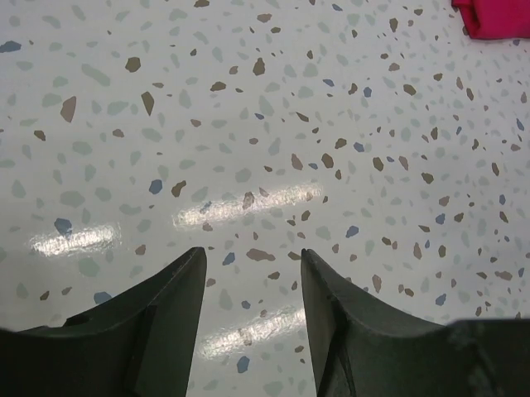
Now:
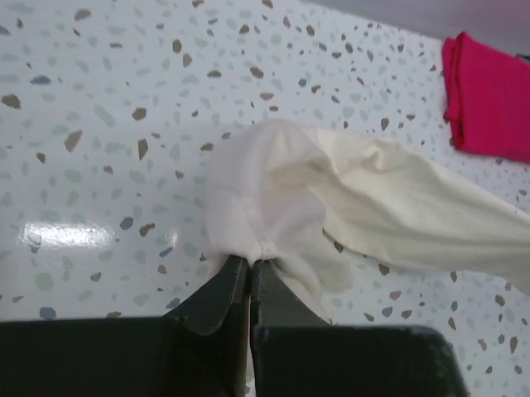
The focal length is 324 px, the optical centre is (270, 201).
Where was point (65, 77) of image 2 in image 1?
[36, 37]
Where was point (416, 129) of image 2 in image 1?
[427, 23]
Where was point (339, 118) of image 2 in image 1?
[346, 28]
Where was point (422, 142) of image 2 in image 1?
[436, 37]
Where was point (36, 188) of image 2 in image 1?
[45, 170]
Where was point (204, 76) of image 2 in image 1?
[191, 7]
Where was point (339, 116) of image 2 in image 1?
[346, 25]
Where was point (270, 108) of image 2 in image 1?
[272, 30]
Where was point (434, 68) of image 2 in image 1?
out of view
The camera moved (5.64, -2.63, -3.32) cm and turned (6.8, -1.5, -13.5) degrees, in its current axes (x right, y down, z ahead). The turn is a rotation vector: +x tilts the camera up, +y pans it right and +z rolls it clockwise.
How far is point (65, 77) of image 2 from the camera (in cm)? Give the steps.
Match in image 1: (36, 37)
Lens distortion: small
Corrected for the turn = (36, 37) rotated by (-6.8, 1.5, 13.5) degrees = (98, 40)
Disparity in y = 40 - 77 = -37 px
Pixels from centre = 40 - 201 = -161 px
Depth = (focal length * move down - pixels from centre * move ahead) / disparity = (324 * (-2.63) - (-161) * (-3.32)) / (-37) = (-852.12 - 534.52) / (-37) = -1386.64 / (-37) = 37.5 cm
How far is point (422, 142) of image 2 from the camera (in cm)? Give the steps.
Match in image 1: (436, 37)
Lens distortion: small
Corrected for the turn = (436, 37) rotated by (-6.8, 1.5, 13.5) degrees = (468, 122)
Disparity in x = 468 - 422 = 46 px
Pixels from centre = 468 - 270 = 198 px
Depth = (focal length * move right - pixels from centre * move ahead) / disparity = (324 * 5.64 - 198 * (-3.32)) / 46 = (1827.36 - (-657.36)) / 46 = 2484.72 / 46 = 54.0 cm
